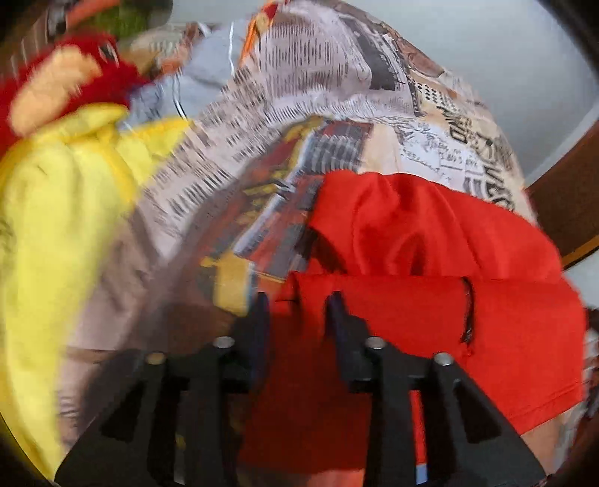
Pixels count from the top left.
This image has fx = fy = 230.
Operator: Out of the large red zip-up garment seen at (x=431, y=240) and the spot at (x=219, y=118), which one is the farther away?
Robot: I think the spot at (x=219, y=118).
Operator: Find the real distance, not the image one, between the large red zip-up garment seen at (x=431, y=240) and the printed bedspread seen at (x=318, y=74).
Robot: Roughly 25.9 centimeters.
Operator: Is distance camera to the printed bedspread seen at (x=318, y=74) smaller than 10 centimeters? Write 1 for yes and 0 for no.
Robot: 0
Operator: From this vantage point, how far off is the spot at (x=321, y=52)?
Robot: The spot at (x=321, y=52) sits about 22.5 centimeters away.
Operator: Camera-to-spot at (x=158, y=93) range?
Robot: About 22.8 centimeters from the camera.
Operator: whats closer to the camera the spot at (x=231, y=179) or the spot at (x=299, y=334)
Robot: Looks like the spot at (x=299, y=334).
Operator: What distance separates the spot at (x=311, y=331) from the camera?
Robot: It's about 10.3 centimeters away.
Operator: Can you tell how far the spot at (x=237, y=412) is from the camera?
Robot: Maybe 9.2 centimeters.
